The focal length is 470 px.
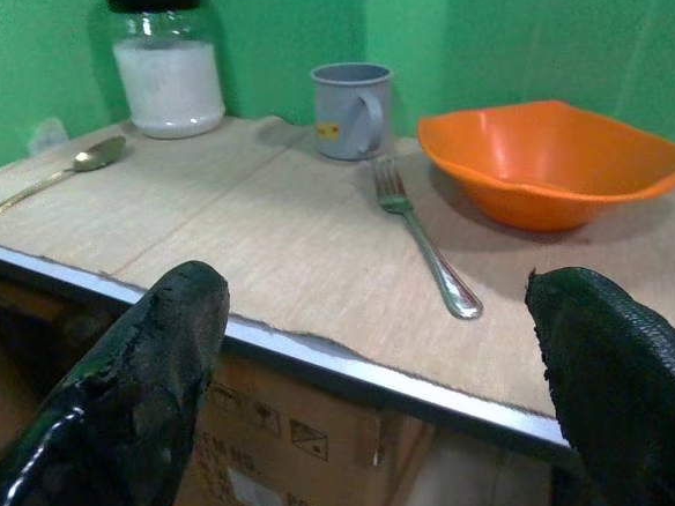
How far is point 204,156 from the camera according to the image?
498 millimetres

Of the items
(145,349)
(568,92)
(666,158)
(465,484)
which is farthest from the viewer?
(465,484)

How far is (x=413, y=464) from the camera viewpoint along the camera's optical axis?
695 mm

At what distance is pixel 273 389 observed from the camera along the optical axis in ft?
1.56

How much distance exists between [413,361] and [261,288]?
0.362 feet

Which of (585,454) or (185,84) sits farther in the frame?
(185,84)

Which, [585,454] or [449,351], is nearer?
[585,454]

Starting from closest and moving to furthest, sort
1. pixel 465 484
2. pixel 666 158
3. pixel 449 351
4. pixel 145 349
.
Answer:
pixel 145 349
pixel 449 351
pixel 666 158
pixel 465 484

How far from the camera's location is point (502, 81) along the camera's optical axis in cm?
43.8

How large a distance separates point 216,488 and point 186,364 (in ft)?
2.41

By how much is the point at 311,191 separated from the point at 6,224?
0.826 ft

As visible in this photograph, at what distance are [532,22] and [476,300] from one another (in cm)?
28.2

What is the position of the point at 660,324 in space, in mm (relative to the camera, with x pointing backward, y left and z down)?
(-68, -48, 11)

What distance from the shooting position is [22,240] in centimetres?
36.4

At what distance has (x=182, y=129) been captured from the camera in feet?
1.75

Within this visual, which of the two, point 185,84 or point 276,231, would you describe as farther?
point 185,84

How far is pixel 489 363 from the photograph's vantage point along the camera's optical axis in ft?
0.80

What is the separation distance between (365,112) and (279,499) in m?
0.50

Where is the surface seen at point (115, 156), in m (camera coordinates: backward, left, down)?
(-0.487, 0.231, -0.100)

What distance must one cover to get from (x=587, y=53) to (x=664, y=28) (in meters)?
0.06

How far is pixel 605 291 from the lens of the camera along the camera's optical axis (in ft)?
0.26

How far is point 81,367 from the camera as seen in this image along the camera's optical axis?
0.06m

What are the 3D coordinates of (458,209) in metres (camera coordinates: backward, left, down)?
(-0.372, -0.097, -0.035)
